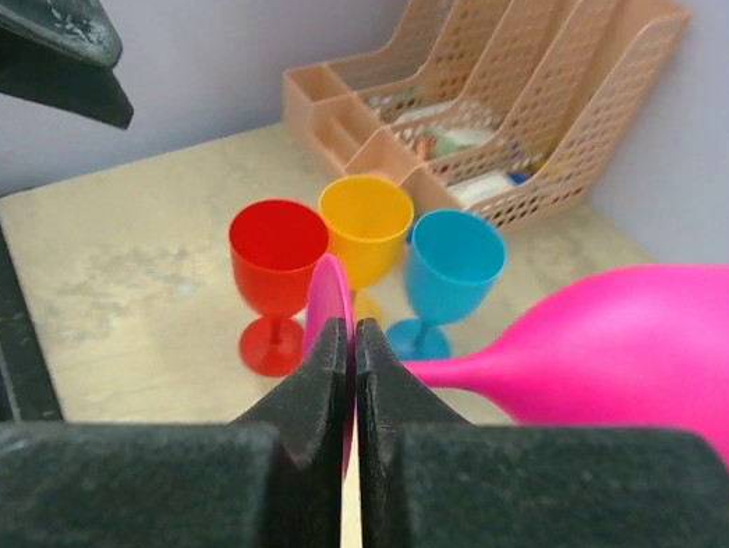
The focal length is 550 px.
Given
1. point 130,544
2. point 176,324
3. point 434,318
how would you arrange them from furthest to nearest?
point 176,324, point 434,318, point 130,544

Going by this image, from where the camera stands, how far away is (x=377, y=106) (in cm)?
77.1

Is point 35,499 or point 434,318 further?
point 434,318

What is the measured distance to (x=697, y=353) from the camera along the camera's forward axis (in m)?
0.16

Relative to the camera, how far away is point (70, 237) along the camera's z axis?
0.63m

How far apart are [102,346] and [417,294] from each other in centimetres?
32.1

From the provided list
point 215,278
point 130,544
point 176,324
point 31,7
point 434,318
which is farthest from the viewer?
point 215,278

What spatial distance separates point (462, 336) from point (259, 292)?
0.859 feet

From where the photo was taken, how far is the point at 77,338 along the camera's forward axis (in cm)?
54.6

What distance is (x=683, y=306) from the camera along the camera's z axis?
174 mm

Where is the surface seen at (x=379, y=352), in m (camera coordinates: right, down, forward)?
(0.003, 0.016, 0.115)

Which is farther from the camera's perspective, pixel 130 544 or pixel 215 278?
pixel 215 278

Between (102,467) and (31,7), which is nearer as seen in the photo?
(102,467)

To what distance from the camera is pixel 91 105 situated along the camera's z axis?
27.7cm

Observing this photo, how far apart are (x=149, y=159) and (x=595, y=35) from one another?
1.929 ft

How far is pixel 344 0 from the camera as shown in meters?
0.78

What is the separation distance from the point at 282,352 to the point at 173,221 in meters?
0.23

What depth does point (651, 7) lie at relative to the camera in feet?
2.00

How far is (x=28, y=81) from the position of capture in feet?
0.88

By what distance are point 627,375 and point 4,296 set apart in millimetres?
612

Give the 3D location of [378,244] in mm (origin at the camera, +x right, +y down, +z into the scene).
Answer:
(11, -24, 460)

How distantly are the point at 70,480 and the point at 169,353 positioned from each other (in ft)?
1.81

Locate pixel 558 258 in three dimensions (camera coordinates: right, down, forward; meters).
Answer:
(0.249, -0.020, 0.708)
